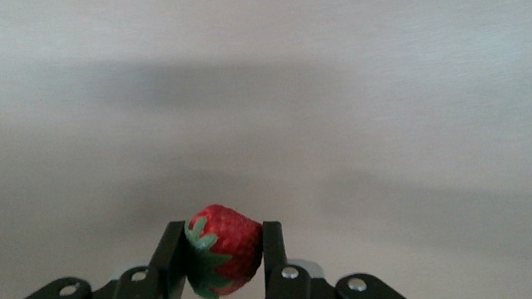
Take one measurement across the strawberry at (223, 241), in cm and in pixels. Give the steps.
True size ≈ 3.1 cm
Edges: (223, 206), (223, 295)
Apparent size = 295 − 206 = 89 px
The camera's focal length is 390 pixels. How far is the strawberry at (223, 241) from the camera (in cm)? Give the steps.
Distance = focal length × true size ÷ apparent size = 390 × 3.1 ÷ 89 = 13.6 cm
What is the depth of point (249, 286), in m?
0.25
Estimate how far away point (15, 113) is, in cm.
27.2
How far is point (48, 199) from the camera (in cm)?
27.4
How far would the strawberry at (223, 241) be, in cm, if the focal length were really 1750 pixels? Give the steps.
Distance = focal length × true size ÷ apparent size = 1750 × 3.1 ÷ 89 = 61.0 cm
